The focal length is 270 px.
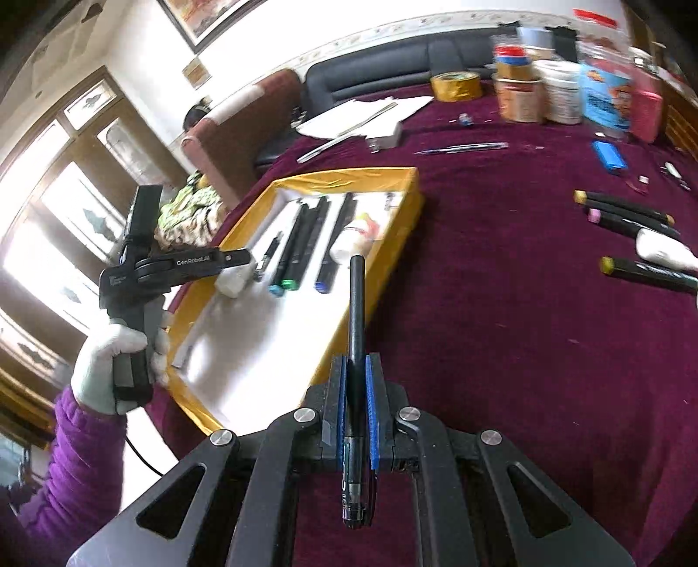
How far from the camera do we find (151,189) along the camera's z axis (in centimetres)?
19.4

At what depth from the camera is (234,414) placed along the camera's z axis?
22.1cm

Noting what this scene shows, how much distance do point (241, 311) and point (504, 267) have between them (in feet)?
0.92

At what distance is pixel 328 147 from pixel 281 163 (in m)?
0.11

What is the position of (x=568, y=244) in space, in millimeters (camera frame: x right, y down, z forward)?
(203, -47, 185)

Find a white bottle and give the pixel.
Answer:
(663, 251)

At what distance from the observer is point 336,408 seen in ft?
0.28

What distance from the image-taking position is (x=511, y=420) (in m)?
0.14

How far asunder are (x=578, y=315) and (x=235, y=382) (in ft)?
1.04

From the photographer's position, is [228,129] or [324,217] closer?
[324,217]

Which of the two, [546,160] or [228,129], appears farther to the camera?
[228,129]

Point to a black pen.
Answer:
(356,332)

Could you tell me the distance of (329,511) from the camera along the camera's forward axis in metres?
0.15

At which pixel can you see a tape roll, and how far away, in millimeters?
[456,85], 389 millimeters

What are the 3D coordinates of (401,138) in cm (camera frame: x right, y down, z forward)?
(8.5, -26.3, 39.0)

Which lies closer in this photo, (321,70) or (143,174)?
(321,70)

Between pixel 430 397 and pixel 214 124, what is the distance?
147.6 cm

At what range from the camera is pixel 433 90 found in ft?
1.58

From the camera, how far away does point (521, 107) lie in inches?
10.91

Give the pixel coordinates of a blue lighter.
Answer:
[609,155]

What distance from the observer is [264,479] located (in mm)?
51

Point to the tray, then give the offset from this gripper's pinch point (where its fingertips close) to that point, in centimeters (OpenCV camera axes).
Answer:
[393,244], offset (3.7, -8.1, 10.5)
